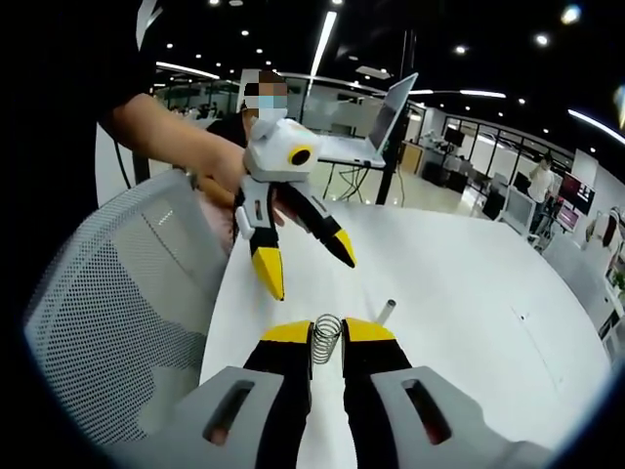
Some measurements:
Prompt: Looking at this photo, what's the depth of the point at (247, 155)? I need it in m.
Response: About 0.212m

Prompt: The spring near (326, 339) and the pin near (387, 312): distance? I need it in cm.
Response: About 13.9cm

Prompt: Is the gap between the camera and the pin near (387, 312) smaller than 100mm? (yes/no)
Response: No

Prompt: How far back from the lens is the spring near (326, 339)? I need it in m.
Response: About 0.116m

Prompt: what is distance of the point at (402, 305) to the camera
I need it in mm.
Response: About 296mm

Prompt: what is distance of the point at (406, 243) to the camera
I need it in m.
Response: About 0.459m

